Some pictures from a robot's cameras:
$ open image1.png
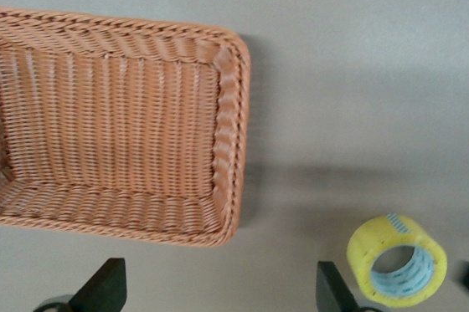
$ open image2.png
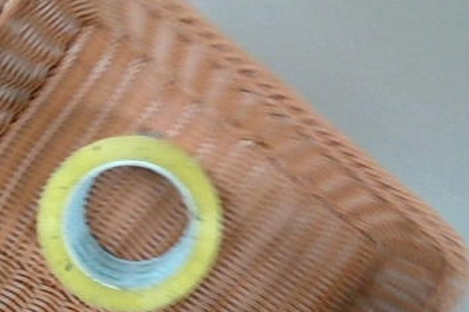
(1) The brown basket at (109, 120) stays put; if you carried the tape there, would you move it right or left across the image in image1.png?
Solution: left
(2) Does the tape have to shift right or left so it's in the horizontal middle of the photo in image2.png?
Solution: right
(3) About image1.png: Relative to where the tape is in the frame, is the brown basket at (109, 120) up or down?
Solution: up
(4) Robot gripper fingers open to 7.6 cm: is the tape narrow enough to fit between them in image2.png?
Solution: no
